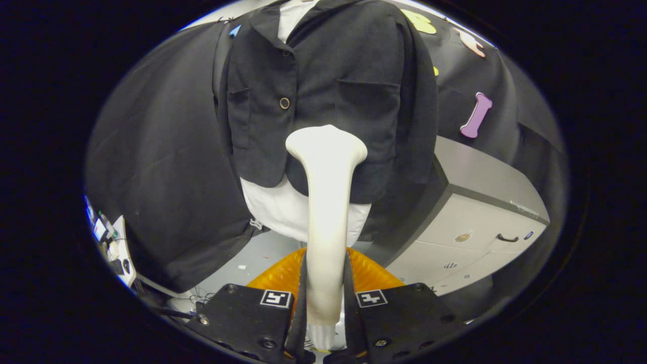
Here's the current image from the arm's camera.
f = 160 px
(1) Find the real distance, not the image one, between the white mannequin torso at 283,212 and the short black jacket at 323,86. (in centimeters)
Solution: My estimate is 30.4 cm.
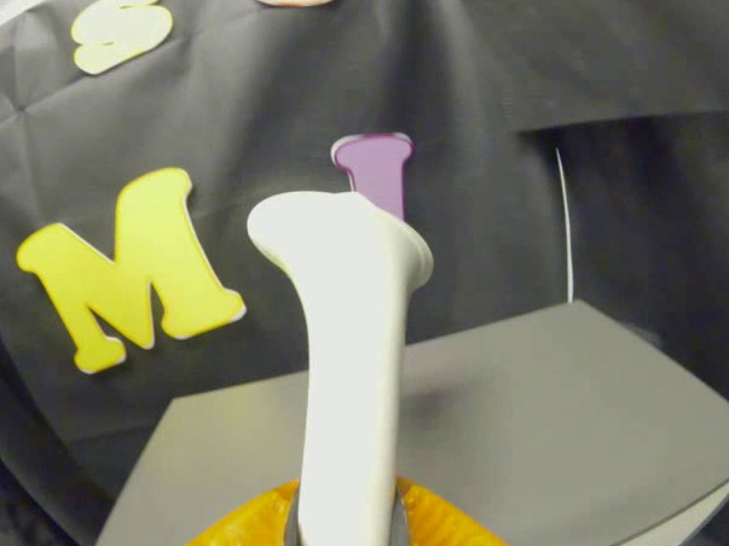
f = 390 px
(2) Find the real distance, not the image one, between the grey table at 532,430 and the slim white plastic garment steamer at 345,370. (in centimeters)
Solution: My estimate is 20.0 cm.
